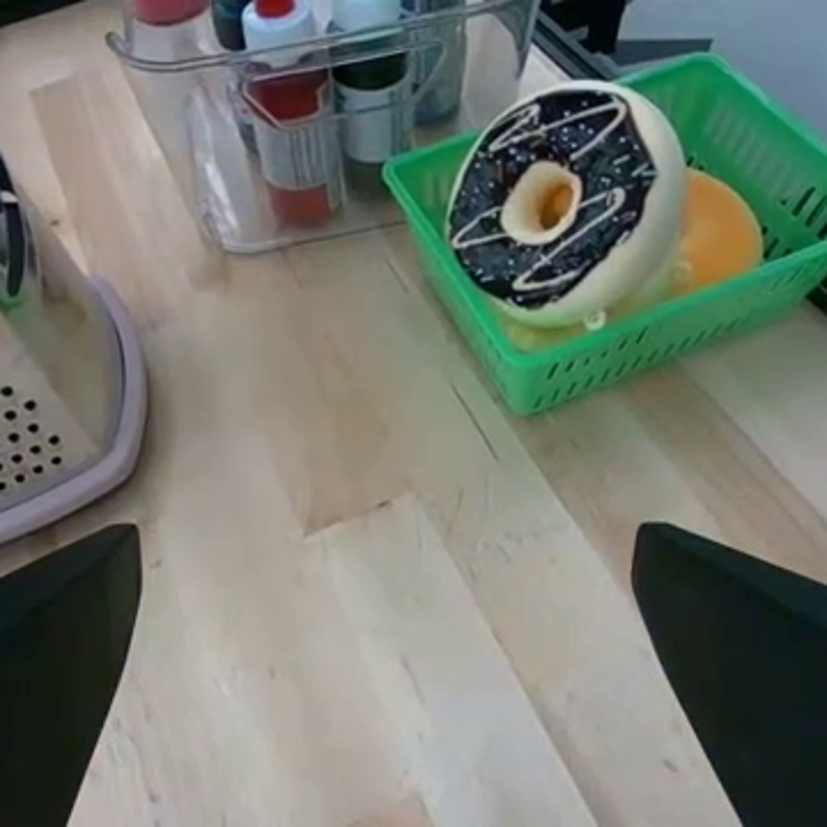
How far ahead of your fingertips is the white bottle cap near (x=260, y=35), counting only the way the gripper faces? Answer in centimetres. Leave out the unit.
22.0
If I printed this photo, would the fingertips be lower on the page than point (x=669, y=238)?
yes
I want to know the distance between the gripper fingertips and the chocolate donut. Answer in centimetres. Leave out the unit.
18.0
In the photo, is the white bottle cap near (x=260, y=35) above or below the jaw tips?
above
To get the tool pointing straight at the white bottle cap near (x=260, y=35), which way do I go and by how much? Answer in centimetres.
left by 3.6; up by 9.7
